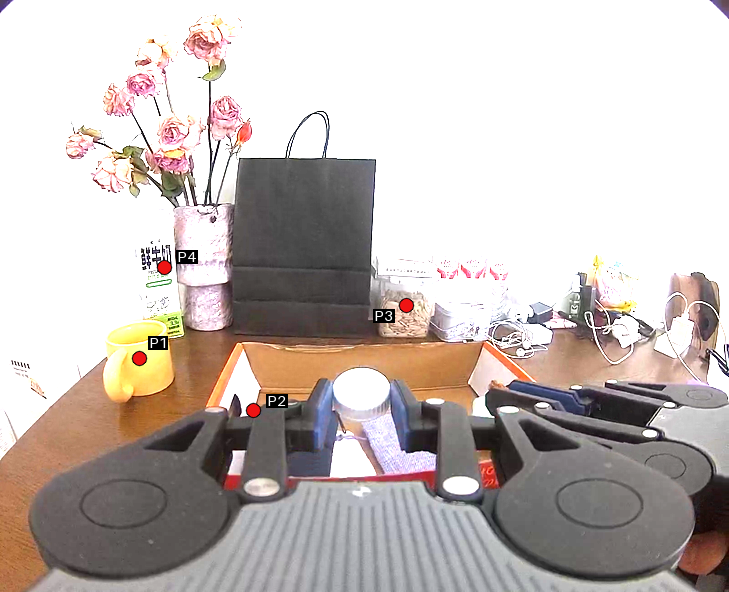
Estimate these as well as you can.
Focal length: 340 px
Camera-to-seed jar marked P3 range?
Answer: around 62.8 cm
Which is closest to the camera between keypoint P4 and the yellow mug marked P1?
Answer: the yellow mug marked P1
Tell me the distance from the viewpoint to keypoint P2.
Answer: around 37.3 cm
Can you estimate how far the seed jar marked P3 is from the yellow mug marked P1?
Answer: around 45.5 cm
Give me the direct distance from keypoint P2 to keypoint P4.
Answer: around 33.1 cm
